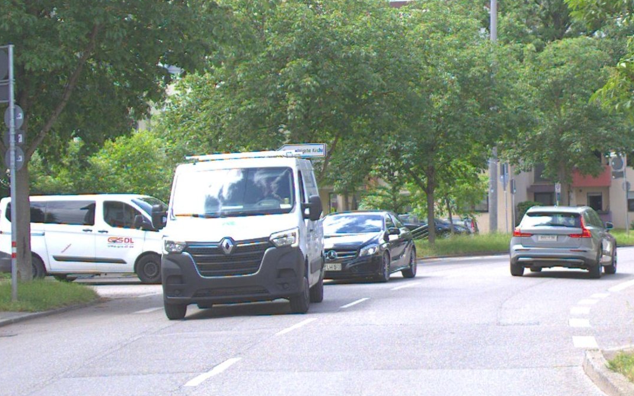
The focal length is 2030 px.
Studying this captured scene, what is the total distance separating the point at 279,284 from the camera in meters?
28.0

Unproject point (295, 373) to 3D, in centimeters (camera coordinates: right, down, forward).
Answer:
(-20, 161, 1878)

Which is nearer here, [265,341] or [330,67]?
[265,341]

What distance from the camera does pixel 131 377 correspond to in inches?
734

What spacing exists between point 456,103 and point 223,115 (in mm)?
12894

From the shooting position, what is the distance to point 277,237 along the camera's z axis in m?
28.0

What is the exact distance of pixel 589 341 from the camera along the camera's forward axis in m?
22.5

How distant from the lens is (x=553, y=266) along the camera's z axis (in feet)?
134

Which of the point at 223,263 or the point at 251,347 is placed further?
the point at 223,263

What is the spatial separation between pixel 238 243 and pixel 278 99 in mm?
26329

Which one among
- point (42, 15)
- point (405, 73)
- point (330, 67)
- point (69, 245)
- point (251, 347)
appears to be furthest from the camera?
point (405, 73)

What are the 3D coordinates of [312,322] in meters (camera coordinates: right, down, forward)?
(-0.05, 1.57, 25.78)

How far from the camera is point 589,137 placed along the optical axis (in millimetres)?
79098

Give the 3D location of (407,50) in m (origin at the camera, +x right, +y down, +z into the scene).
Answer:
(2.54, -4.10, 57.09)

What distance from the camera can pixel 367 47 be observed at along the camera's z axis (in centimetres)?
5695

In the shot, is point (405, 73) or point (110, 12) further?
point (405, 73)

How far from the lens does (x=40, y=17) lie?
1323 inches

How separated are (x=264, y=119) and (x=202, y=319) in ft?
93.9

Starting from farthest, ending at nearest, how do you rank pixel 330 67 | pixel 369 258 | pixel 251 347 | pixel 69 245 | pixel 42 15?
pixel 330 67
pixel 69 245
pixel 369 258
pixel 42 15
pixel 251 347

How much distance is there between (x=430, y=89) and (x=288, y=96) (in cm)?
801

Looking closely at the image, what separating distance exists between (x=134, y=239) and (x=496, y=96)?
1007 inches

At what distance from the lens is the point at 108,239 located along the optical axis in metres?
44.8

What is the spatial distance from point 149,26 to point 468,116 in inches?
1182
